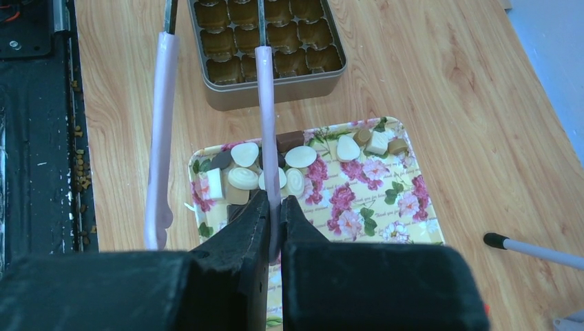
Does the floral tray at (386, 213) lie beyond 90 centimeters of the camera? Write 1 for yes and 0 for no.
0
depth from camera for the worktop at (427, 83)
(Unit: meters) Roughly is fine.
0.46 meters
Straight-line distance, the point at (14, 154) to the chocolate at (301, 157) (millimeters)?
332 millimeters
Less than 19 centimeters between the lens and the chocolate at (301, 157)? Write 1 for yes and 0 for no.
0
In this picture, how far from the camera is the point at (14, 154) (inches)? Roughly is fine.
13 inches
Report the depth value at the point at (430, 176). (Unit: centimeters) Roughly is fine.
42 centimeters
